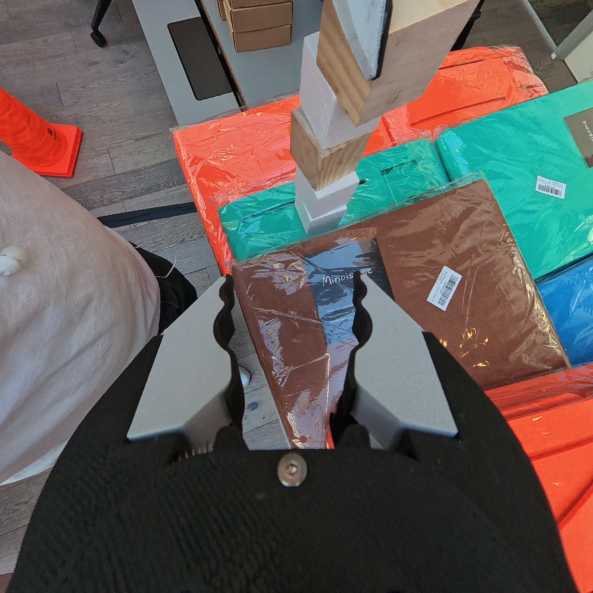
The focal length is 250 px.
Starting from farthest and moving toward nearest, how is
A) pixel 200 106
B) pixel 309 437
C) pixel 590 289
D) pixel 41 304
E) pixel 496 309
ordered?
pixel 200 106
pixel 590 289
pixel 496 309
pixel 309 437
pixel 41 304

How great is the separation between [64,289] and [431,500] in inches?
10.65

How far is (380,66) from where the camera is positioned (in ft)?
0.378

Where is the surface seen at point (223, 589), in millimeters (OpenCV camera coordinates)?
(-11, 44, 37)

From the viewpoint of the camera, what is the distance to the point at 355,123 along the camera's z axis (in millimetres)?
157

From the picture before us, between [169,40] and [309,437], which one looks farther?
[169,40]

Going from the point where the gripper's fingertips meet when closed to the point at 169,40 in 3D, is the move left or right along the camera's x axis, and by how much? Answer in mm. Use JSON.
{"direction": "left", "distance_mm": 333}

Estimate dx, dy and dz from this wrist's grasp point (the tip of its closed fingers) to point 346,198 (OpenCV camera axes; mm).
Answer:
(60, -100, 136)

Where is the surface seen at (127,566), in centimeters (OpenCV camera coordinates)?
(-2.6, 4.2, 3.9)

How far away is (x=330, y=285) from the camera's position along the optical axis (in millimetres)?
286

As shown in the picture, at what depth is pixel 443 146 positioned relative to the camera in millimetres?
390

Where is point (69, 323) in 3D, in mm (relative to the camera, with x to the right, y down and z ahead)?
(-191, 23, 209)

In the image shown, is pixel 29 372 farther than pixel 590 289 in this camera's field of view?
No

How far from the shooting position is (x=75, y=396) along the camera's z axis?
0.239 metres

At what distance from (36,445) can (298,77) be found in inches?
34.41

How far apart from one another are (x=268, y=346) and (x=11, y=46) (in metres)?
2.490

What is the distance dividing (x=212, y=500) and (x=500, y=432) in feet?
0.219

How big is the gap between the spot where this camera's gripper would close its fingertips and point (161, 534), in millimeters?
125

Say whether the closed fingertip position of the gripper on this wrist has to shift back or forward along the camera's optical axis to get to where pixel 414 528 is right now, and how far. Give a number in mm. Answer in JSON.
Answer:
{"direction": "back", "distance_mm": 110}

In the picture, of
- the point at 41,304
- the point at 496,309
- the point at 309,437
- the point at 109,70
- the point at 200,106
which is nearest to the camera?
the point at 41,304

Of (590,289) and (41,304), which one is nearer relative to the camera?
(41,304)

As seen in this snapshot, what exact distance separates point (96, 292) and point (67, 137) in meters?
1.711

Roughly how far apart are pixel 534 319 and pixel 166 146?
68.21 inches

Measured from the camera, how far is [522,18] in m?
1.762

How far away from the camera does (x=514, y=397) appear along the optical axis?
25.6 cm

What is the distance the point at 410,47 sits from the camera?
0.119 meters

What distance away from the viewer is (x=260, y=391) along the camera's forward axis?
47.31 inches
